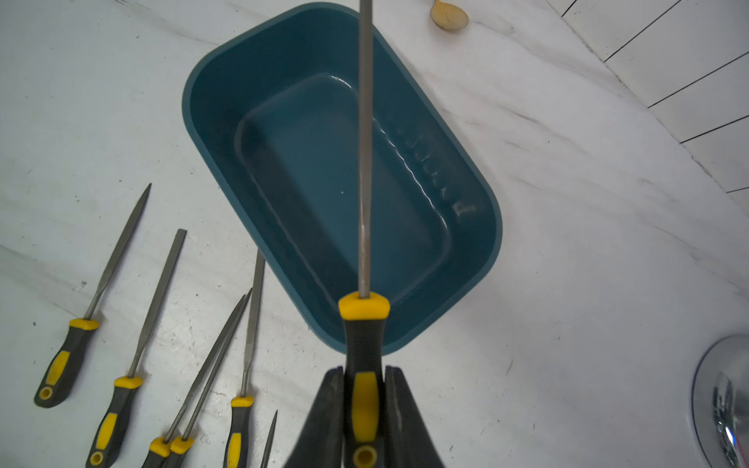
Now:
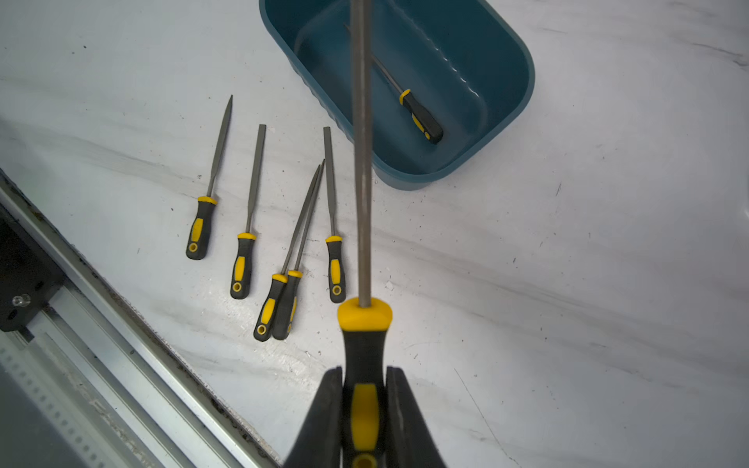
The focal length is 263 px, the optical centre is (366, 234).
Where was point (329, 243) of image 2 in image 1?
[235, 408]
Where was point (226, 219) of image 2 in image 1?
[108, 349]
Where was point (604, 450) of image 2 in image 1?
out of view
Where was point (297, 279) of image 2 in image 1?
[183, 454]
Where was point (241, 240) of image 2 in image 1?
[118, 389]
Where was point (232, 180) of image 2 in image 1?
[127, 296]
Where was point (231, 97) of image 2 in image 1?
[149, 186]
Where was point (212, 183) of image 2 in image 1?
[98, 297]
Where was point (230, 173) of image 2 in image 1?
[127, 287]
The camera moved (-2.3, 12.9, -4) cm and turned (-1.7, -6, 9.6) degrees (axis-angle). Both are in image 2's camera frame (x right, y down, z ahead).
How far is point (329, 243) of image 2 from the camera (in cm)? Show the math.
Same point in image 1: (235, 408)
Lens distortion: small, but non-square pixels can throw off triangulation
Depth by eye ~ 26.1 cm
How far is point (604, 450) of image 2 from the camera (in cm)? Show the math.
Same point in image 1: out of view, so can't triangulate
Depth by eye ~ 24.1 cm
